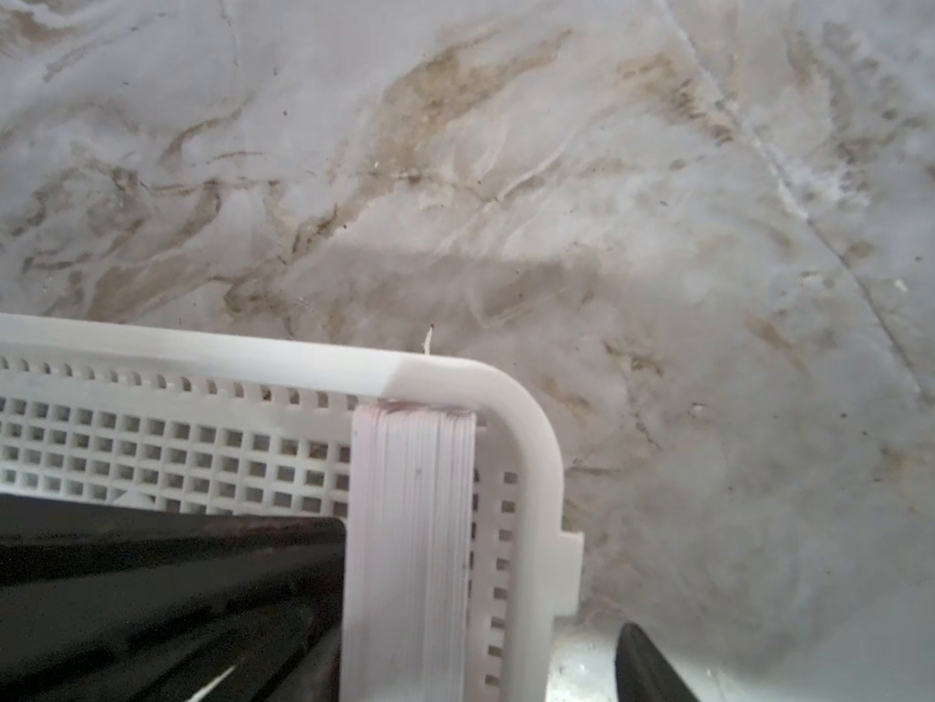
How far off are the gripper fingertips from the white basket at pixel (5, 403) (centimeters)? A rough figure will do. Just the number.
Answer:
15
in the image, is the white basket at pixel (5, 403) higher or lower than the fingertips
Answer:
higher
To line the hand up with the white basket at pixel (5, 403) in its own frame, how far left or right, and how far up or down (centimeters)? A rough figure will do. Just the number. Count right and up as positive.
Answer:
(-14, 2)
